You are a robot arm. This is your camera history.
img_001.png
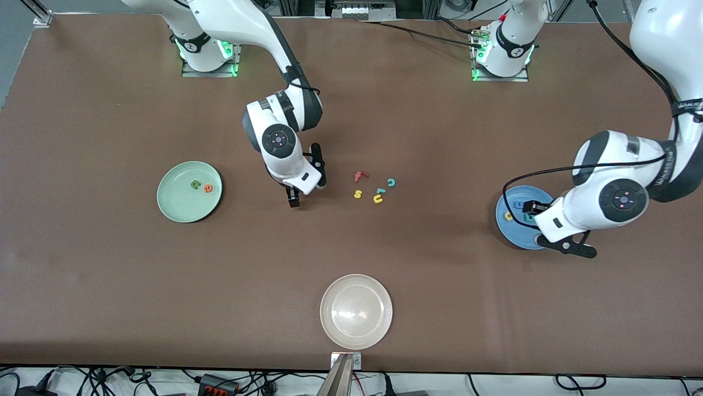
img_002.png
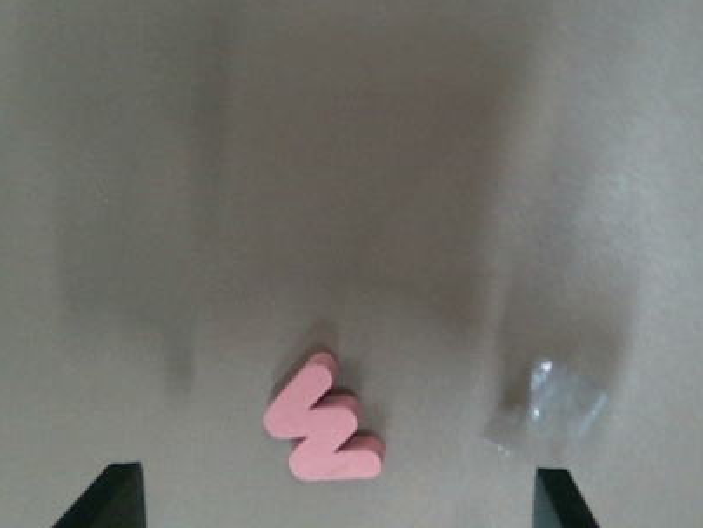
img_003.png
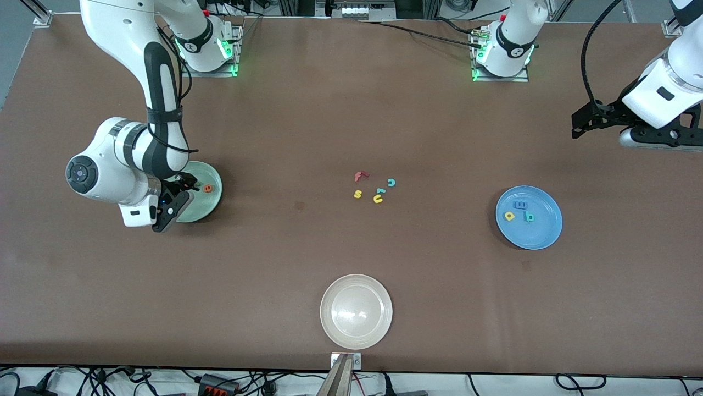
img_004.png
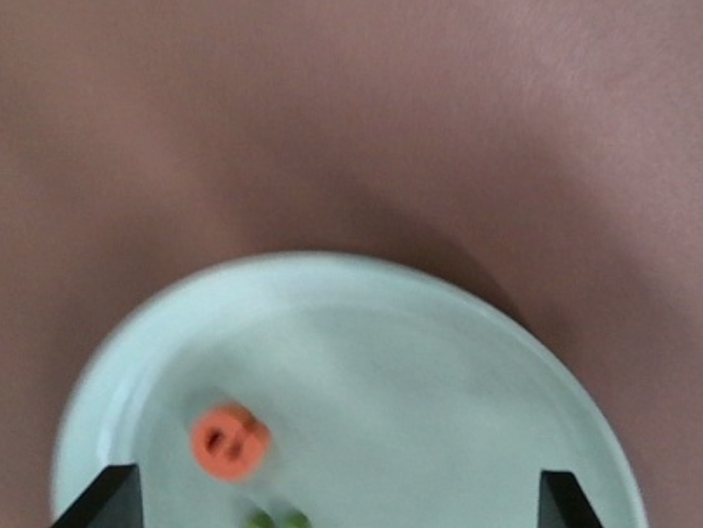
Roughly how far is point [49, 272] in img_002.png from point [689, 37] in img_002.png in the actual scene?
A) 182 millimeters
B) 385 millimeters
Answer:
A
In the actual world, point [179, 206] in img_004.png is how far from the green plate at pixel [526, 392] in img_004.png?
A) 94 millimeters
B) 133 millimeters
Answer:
B
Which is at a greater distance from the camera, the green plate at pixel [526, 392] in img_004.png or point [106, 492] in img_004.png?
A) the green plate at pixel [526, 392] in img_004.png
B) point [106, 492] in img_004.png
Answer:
A
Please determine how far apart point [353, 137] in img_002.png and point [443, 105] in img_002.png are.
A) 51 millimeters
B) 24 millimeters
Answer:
B
